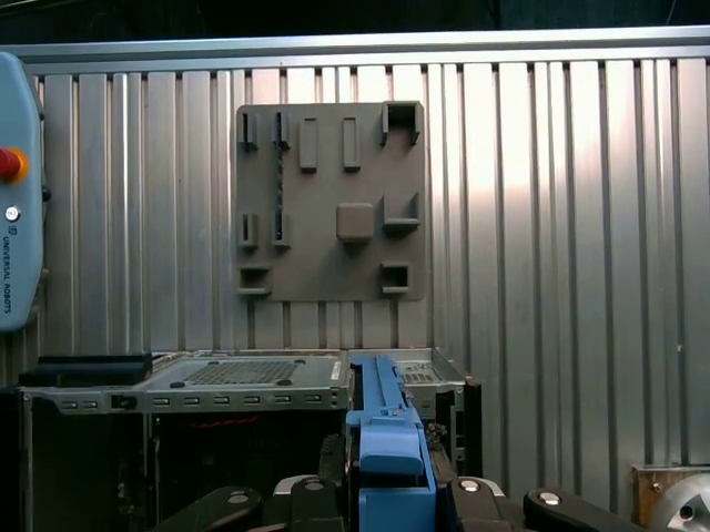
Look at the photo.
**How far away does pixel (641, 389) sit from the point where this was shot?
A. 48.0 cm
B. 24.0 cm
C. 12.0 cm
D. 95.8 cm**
A. 48.0 cm

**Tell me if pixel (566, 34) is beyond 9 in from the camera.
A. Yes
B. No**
A. Yes

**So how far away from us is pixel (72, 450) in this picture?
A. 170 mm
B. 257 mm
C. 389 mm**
C. 389 mm

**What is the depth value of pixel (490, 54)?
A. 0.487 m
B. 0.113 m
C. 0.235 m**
A. 0.487 m

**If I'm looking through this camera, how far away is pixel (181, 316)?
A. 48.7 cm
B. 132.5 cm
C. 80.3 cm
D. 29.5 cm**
A. 48.7 cm

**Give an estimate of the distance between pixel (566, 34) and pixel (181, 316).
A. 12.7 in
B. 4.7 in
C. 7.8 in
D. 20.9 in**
D. 20.9 in

